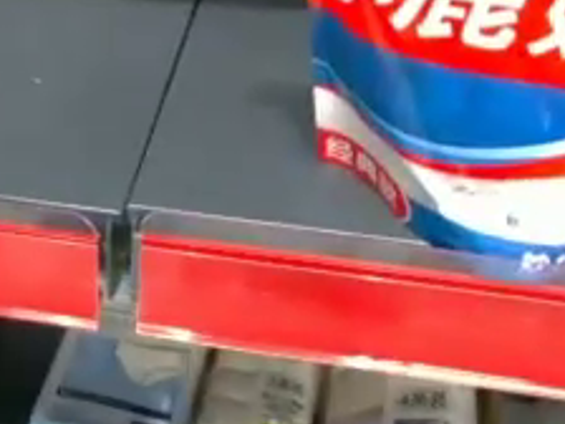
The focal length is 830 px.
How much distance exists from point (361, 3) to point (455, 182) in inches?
2.55

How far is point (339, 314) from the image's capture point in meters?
0.294

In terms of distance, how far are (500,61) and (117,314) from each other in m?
0.161

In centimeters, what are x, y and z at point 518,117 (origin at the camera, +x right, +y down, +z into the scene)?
(6.7, -2.8, 24.5)

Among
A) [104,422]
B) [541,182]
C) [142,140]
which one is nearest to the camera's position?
[541,182]

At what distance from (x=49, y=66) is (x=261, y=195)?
12.5 centimetres

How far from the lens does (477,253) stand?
0.925ft

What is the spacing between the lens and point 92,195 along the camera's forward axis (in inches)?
12.16

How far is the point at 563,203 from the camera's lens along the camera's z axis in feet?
0.860

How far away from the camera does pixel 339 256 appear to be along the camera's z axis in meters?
0.290

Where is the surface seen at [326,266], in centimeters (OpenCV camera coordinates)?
(1.5, 1.8, 28.9)

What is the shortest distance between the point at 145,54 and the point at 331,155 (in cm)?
11.2

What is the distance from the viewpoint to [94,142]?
0.331 m

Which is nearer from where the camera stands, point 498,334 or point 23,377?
point 498,334

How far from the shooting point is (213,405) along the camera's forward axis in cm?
68.8

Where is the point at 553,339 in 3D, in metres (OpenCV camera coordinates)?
(0.089, 0.041, 0.291)

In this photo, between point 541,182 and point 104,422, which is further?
point 104,422

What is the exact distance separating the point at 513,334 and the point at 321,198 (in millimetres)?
79

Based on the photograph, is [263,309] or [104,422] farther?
[104,422]

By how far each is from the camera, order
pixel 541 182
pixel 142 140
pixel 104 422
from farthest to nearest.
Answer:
1. pixel 104 422
2. pixel 142 140
3. pixel 541 182

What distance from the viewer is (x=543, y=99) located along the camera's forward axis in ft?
0.787

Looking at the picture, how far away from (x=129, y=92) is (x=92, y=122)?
2.4cm

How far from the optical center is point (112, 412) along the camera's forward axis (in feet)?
2.205
